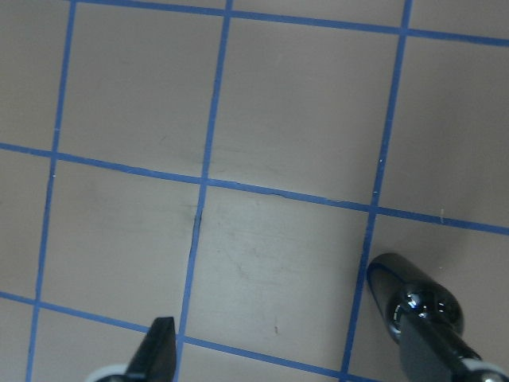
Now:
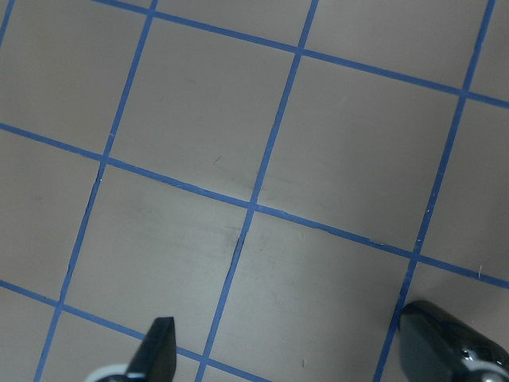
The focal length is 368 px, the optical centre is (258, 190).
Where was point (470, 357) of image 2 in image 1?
[413, 301]
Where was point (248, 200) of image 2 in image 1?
[199, 175]
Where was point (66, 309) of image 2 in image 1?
[43, 306]
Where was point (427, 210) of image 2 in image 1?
[380, 160]
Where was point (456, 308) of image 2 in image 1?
[421, 255]
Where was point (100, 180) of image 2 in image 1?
[53, 176]
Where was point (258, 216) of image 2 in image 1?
[212, 190]
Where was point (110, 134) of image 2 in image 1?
[56, 129]
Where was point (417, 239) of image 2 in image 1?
[374, 192]
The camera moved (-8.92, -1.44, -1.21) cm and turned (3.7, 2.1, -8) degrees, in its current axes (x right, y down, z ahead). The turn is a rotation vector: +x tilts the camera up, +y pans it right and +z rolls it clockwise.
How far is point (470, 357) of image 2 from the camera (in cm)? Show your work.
Match in image 1: (413, 301)
Lens distortion: small
Without the rotation = (413, 301) rotated by (-3.7, -2.1, 8) degrees = (382, 346)
Disparity in x = 382 - 470 = -88 px
Pixels from centre = 382 - 258 = 124 px
Depth = (focal length × move right - pixels from centre × move ahead) / disparity = (368 × (-8.92) - 124 × (-1.21)) / (-88) = (-3282.56 - (-150.04)) / (-88) = -3132.52 / (-88) = 35.6 cm
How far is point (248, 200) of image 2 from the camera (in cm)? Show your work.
Match in image 1: (199, 175)
Lens distortion: small
Without the rotation = (199, 175) rotated by (-3.7, -2.1, 8) degrees = (186, 190)
Disparity in x = 186 - 248 = -62 px
Pixels from centre = 186 - 258 = -72 px
Depth = (focal length × move right - pixels from centre × move ahead) / disparity = (368 × (-8.92) - (-72) × (-1.21)) / (-62) = (-3282.56 - 87.12) / (-62) = -3369.68 / (-62) = 54.3 cm
